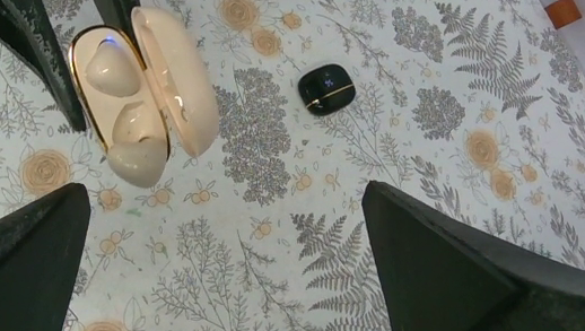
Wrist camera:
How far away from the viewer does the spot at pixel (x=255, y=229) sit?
17.1 inches
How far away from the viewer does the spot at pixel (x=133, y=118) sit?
6.2 inches
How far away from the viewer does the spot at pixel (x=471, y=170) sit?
20.6 inches
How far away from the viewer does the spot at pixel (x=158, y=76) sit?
6.0 inches
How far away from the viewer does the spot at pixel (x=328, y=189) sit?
18.3 inches
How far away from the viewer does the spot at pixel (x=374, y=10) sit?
20.9 inches
